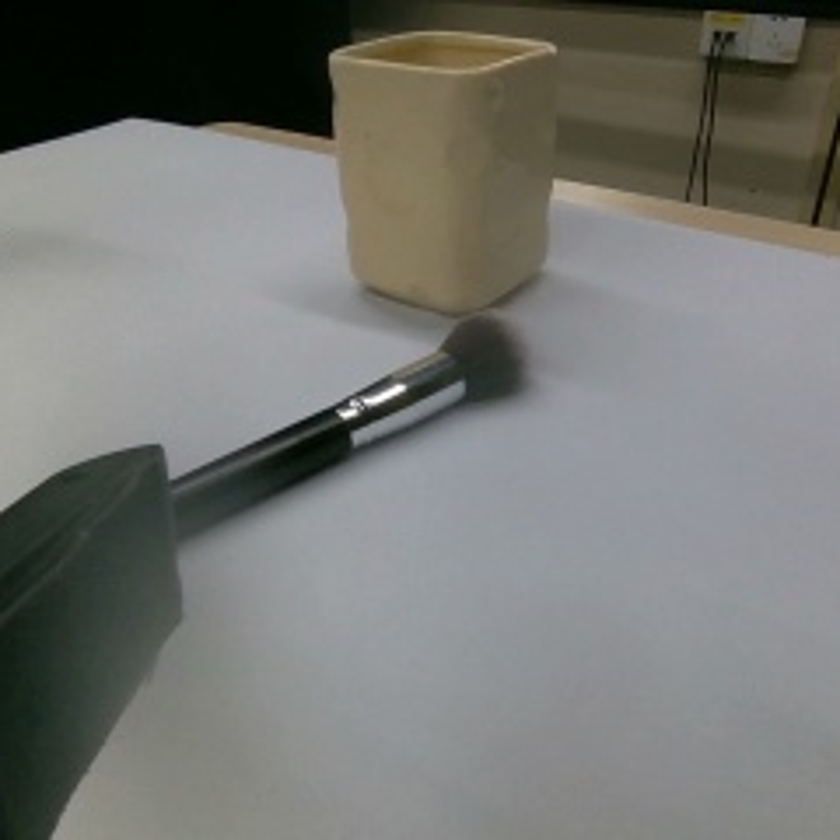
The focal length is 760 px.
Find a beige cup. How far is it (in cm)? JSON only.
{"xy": [446, 96], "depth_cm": 29.2}
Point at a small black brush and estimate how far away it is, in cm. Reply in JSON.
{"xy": [474, 369], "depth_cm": 28.8}
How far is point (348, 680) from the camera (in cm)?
19.4
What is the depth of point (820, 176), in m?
1.405
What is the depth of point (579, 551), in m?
0.230
